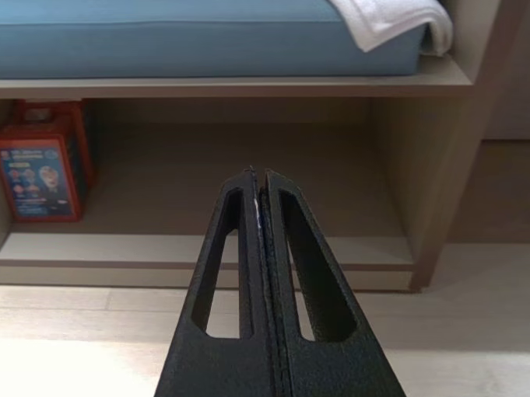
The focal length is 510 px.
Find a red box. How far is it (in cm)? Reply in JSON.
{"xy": [37, 154], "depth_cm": 92.6}
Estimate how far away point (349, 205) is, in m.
1.039
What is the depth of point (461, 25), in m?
0.730
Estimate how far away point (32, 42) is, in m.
0.703
